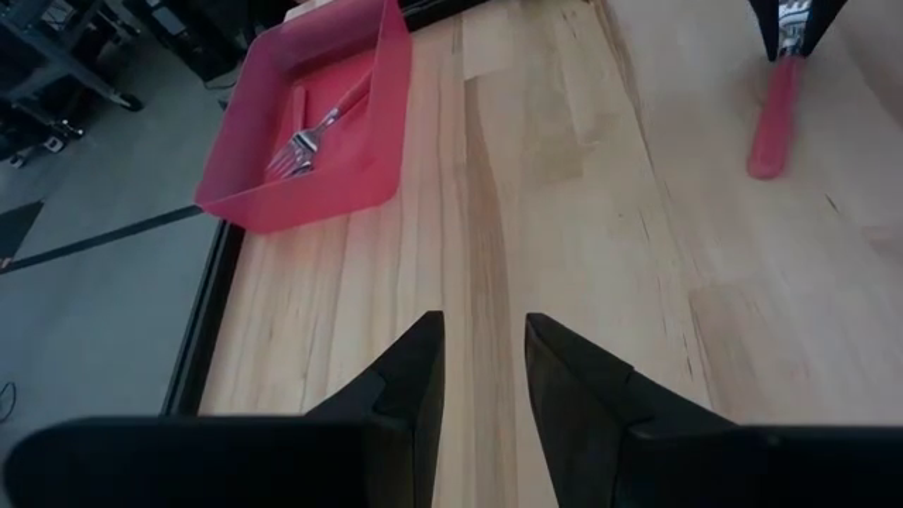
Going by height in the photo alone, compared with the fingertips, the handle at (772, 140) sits higher.
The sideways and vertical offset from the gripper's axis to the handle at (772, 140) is 19 cm to the right and 3 cm up.
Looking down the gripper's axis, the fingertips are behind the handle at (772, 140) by 20 cm.
